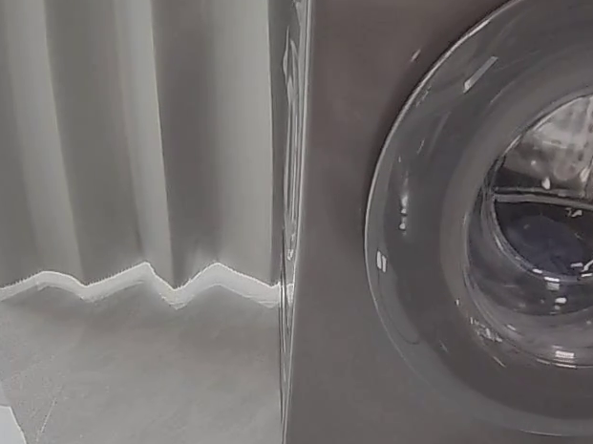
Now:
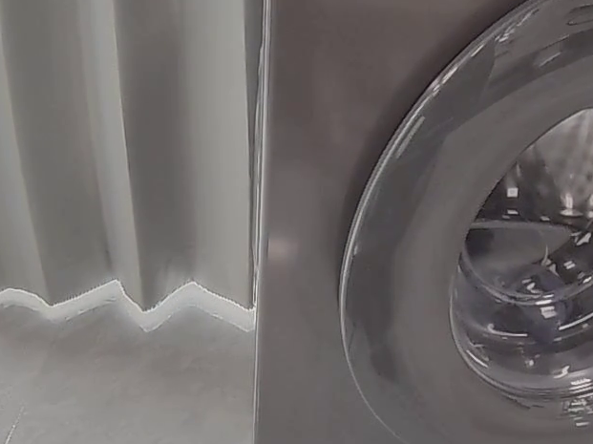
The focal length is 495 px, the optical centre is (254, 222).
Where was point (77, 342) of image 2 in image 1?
[112, 317]
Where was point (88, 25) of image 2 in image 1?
[124, 23]
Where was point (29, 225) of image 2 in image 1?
[67, 208]
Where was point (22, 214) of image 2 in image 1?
[61, 198]
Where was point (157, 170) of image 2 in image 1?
[187, 155]
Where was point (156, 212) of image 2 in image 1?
[186, 194]
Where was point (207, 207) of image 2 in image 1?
[233, 190]
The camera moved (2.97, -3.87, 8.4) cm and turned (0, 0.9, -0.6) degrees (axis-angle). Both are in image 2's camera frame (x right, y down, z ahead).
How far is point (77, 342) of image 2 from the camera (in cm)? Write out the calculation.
In image 1: (112, 317)
Lens distortion: too large to triangulate
Depth by eye ≈ 93.8 cm
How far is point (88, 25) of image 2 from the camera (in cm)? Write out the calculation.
In image 1: (124, 23)
Lens distortion: too large to triangulate
Depth by eye ≈ 78.5 cm
